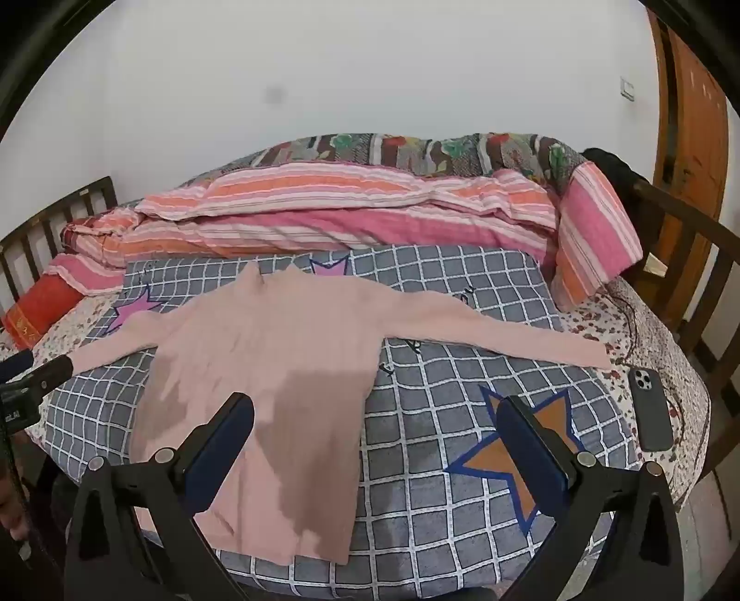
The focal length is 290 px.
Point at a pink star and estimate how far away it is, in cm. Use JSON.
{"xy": [337, 268], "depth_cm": 54.7}
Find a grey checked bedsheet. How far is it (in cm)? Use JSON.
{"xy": [433, 530], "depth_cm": 20.8}
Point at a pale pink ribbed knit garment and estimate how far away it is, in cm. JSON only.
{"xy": [291, 339], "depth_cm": 40.9}
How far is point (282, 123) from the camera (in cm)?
64.5
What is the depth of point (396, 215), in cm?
54.3
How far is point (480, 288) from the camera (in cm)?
48.9
